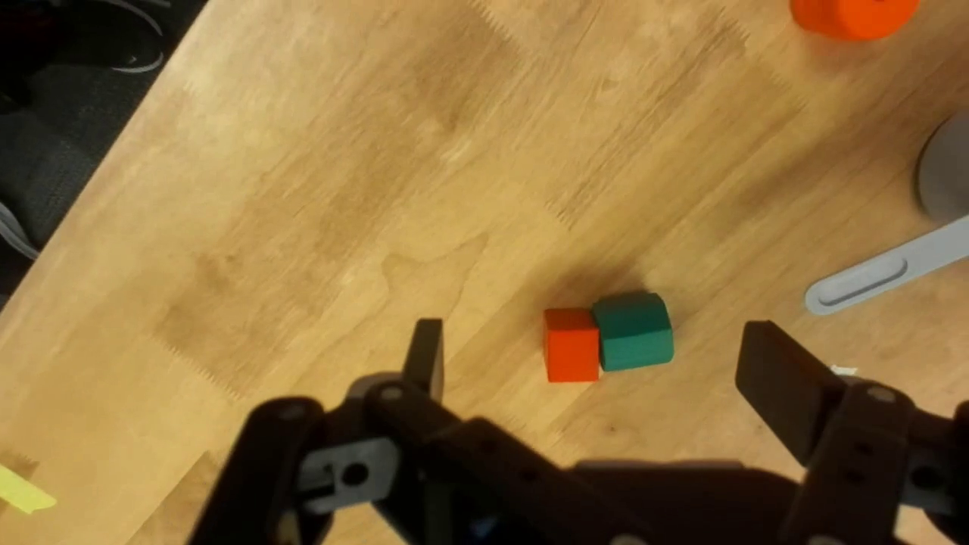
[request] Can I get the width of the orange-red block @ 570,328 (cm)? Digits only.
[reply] 2.9
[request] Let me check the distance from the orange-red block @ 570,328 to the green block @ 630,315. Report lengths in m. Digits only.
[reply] 0.034
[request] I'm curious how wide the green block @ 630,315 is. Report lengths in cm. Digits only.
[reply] 3.8
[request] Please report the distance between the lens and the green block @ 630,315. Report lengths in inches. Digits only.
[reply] 12.0
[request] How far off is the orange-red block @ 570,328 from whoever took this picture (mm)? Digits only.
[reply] 302
